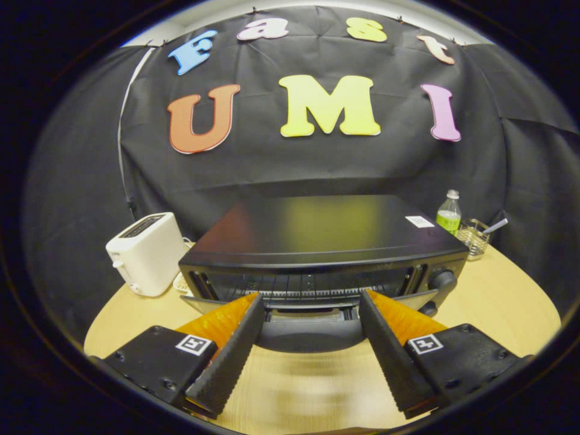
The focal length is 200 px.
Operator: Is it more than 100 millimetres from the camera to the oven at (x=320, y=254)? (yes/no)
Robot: yes
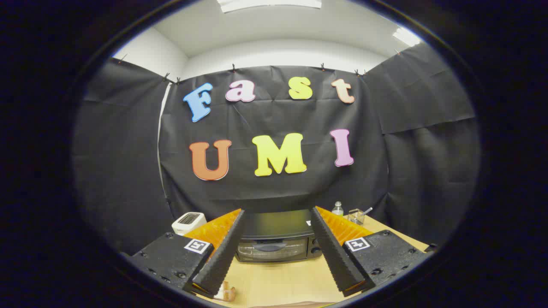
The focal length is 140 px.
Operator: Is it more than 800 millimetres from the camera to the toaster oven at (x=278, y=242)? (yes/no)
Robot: no
